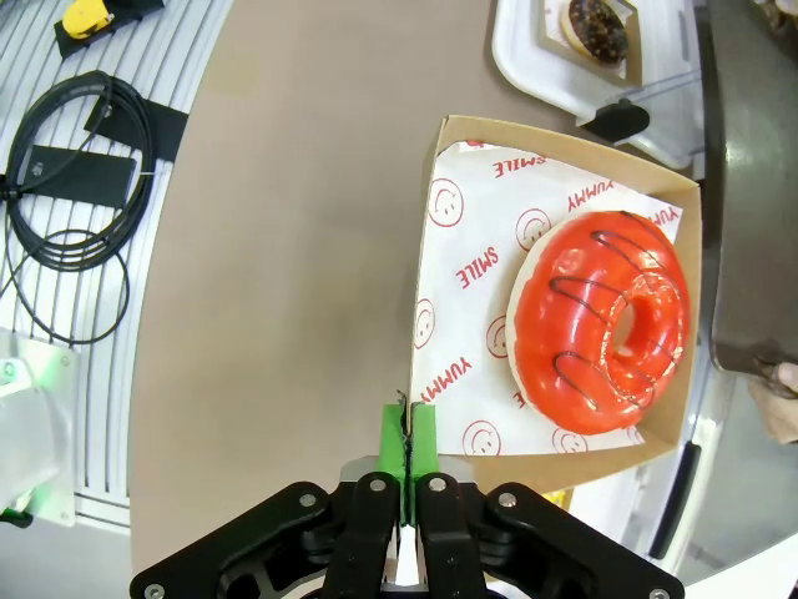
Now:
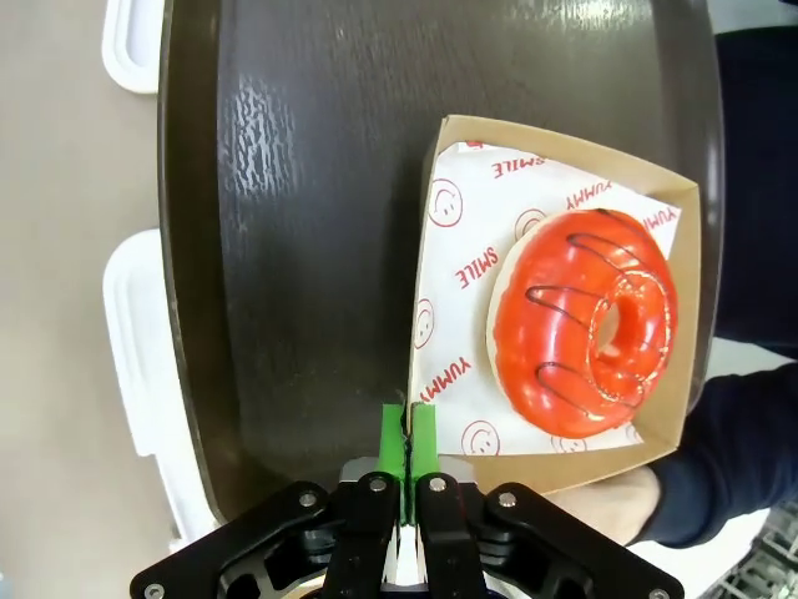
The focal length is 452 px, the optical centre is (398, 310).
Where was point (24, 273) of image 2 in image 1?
[369, 175]
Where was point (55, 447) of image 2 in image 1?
[323, 353]
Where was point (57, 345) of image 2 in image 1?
[380, 251]
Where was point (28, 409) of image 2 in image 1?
[310, 304]
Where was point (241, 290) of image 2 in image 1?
[715, 207]
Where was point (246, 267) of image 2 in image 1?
[716, 198]
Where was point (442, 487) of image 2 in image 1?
on the gripper
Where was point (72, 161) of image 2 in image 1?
[443, 109]
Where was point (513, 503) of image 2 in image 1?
on the gripper
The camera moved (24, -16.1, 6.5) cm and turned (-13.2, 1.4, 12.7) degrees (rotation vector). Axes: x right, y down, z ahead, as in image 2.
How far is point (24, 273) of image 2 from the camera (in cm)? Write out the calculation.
Match in image 1: (369, 175)
Lens distortion: too large to triangulate
Depth ≈ 28.0 cm
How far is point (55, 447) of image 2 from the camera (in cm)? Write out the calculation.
Match in image 1: (323, 353)
Lens distortion: too large to triangulate
Depth ≈ 31.4 cm
